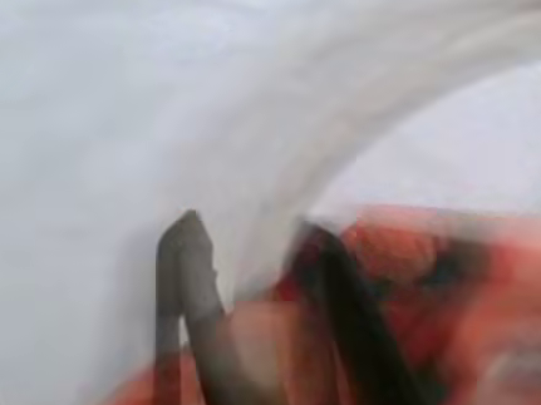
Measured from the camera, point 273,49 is 0.615 metres away.
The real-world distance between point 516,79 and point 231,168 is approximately 0.203 metres.
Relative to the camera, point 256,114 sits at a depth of 0.582 metres.
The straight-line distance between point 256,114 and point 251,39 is 0.074 metres.
